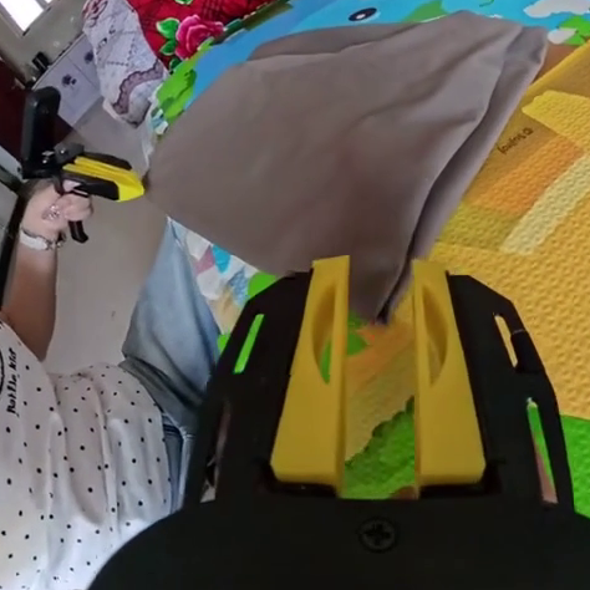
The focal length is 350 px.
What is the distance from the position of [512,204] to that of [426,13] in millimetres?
417

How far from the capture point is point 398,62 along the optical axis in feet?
1.058

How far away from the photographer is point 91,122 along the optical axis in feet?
11.415

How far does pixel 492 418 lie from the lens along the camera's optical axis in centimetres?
6.2

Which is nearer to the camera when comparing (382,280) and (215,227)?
(382,280)

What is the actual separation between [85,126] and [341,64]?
4412 millimetres

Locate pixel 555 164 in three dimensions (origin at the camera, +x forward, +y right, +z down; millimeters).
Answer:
(208, 199, -101)

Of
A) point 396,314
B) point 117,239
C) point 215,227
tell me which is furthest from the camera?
point 117,239

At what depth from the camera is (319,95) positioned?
0.377 meters

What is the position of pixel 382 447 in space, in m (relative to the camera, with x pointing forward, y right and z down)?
(0.204, 0.051, 0.096)

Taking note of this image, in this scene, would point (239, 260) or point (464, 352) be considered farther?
point (239, 260)

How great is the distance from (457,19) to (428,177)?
0.788 ft

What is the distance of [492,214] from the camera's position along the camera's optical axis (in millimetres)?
222

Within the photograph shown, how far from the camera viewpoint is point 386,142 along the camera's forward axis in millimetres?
291

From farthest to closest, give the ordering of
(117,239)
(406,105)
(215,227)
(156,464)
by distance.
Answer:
(117,239) > (156,464) > (215,227) > (406,105)

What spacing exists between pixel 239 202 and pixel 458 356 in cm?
32.6

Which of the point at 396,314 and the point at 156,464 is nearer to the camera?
the point at 396,314

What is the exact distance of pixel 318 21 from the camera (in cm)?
54.8

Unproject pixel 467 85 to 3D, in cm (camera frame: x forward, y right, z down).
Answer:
(26.3, 15.4, -19.8)

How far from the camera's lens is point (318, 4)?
1.971 feet

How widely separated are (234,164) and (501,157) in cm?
29.4

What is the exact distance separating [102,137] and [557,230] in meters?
3.776

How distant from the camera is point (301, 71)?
0.414m
